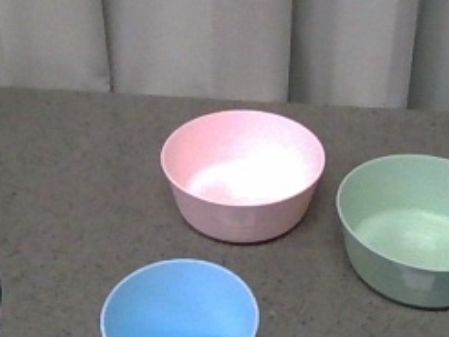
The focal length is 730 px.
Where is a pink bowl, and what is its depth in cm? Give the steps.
Location: (241, 170)
Edges: (167, 176), (318, 176)
Size in the image = 318 - 167 = 151 px
Physical size ≈ 11.3 cm
Distance from the camera = focal length * physical size / size in the image = 730 * 11.3 / 151 = 54.6 cm
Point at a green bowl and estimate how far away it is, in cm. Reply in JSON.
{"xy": [431, 224], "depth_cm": 52.8}
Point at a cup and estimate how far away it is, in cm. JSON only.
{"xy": [179, 321], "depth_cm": 40.1}
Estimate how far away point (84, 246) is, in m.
0.52
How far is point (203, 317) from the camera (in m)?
0.40
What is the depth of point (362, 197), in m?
0.52
